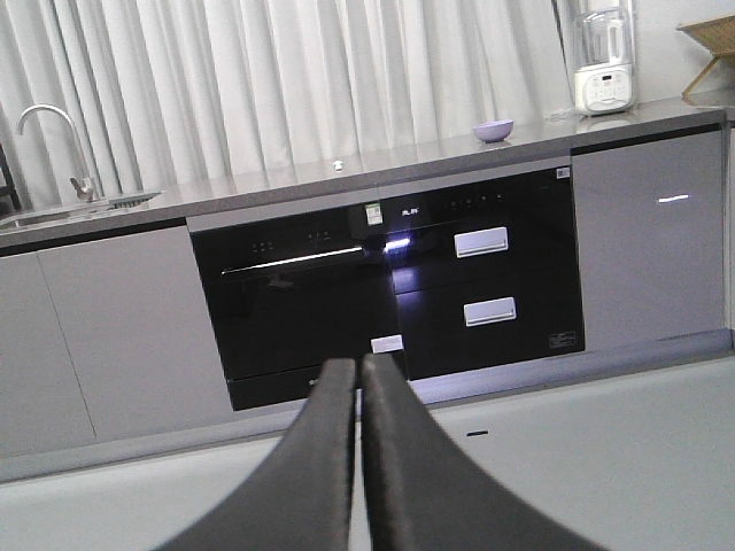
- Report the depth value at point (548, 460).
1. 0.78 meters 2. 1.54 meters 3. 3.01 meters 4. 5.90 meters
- 2
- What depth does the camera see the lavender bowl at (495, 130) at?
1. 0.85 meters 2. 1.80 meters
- 2
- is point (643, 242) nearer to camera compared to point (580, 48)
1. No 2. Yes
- 2
